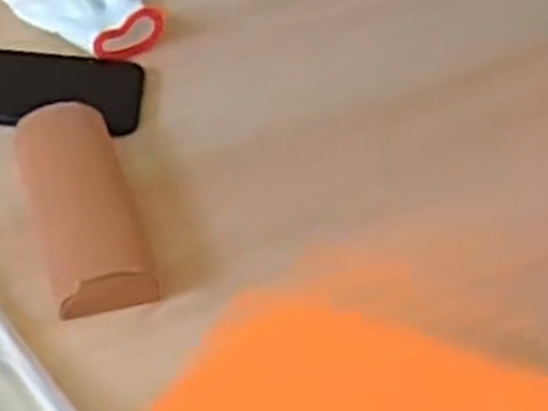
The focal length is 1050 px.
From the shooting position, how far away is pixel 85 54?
821mm

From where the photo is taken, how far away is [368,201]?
72.0 centimetres

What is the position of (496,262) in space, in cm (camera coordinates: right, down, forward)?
(13.9, 3.6, 66.9)

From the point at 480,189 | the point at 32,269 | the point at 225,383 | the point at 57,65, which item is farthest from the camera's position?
the point at 57,65

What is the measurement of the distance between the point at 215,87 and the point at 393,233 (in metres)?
0.204

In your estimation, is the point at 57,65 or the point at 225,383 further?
the point at 57,65

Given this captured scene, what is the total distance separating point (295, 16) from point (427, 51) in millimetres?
119

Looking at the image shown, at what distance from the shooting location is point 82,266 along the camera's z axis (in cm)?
65.7

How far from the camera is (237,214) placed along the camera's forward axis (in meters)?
0.718

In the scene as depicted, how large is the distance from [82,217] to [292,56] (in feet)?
0.868

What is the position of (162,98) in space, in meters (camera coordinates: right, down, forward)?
(-0.085, -0.082, 0.798)

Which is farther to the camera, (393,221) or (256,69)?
(256,69)

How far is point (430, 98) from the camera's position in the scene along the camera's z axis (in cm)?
82.4

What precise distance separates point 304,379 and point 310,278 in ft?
0.650

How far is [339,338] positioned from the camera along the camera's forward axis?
0.487 m

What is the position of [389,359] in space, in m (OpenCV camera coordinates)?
(0.051, 0.069, 0.474)

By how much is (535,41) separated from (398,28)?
0.402ft

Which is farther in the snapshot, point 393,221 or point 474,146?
point 474,146

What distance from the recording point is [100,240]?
0.666 metres

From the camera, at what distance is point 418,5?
36.69 inches

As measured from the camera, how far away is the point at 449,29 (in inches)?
35.84

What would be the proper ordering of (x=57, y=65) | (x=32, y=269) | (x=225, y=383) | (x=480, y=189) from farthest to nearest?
(x=57, y=65), (x=480, y=189), (x=32, y=269), (x=225, y=383)

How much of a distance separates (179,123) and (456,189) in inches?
8.17
